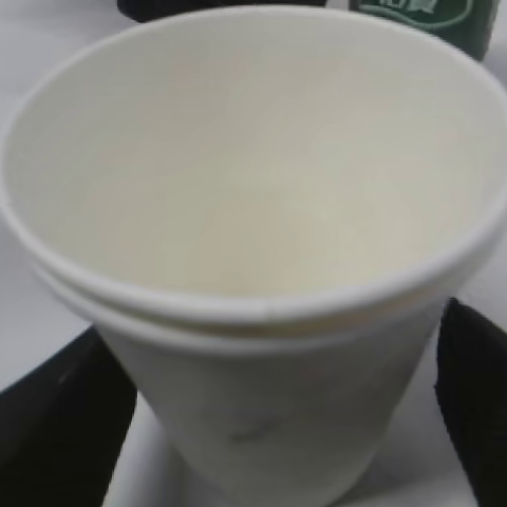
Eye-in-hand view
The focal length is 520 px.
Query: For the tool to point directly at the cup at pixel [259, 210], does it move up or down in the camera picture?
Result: up
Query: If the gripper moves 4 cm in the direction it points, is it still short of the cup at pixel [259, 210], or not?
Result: no
